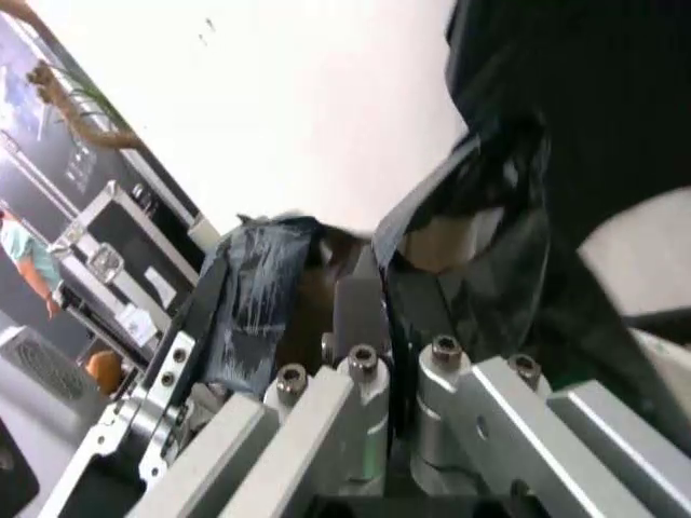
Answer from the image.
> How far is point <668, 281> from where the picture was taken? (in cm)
47.2 centimeters or so.
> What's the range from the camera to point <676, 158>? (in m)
It's 0.362 meters away.
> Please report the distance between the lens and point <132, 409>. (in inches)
About 6.3 inches.
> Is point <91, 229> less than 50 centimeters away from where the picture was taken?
No.
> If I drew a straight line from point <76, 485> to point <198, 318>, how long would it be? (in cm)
Estimated: 6.9 centimeters.
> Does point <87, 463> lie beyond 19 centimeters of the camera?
No.
